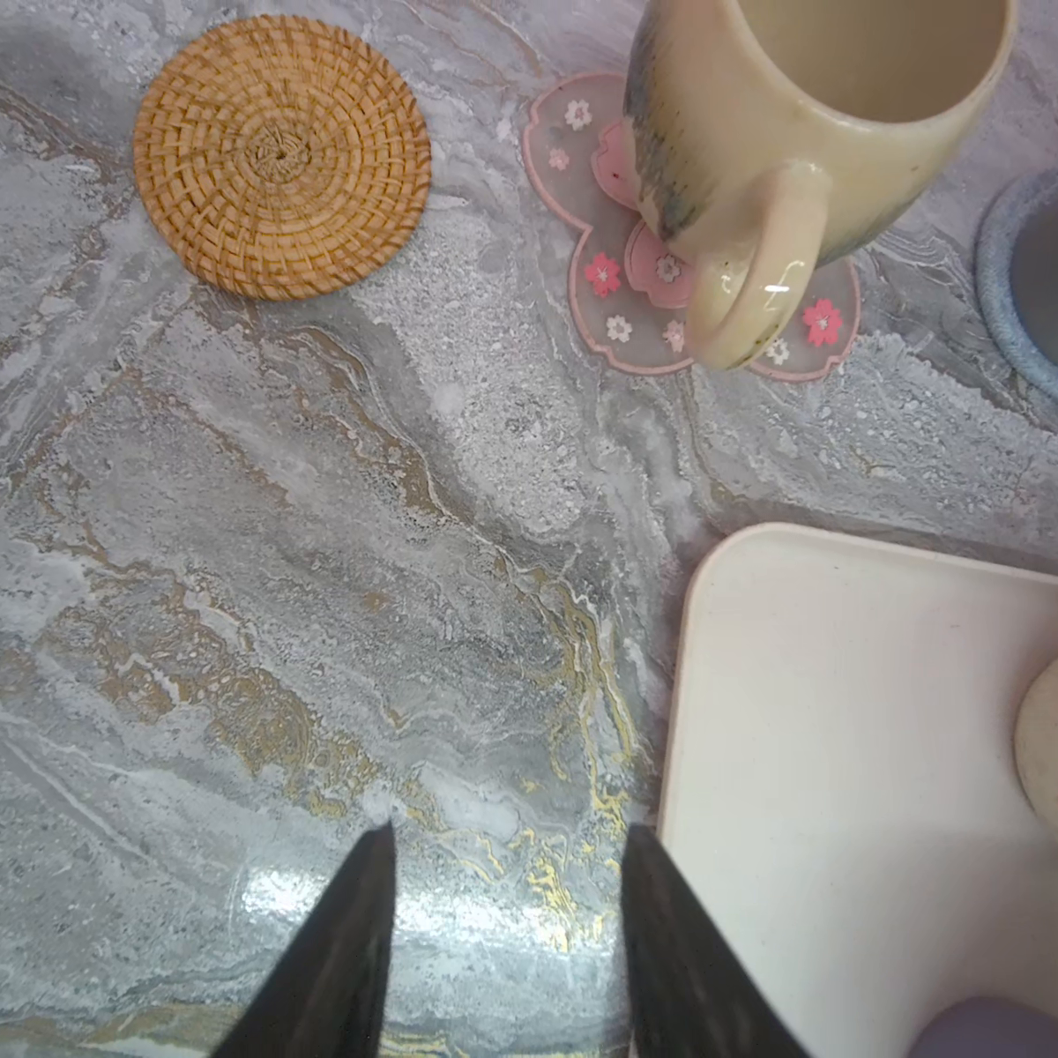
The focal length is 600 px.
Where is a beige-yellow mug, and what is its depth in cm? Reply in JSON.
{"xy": [800, 108], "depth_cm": 15.0}
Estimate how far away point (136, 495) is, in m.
0.210
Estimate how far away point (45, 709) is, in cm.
20.0
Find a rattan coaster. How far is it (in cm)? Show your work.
Location: (278, 130)
Edge pixels: (168, 242), (396, 71)
Apparent size = sqrt((396 - 168)^2 + (242 - 71)^2) = 285 px
True size: about 10.7 cm
Distance = focal length * true size / apparent size = 600 * 10.7 / 285 = 22.5 cm
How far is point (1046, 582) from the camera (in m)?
0.226
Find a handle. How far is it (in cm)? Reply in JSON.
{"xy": [748, 299], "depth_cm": 16.2}
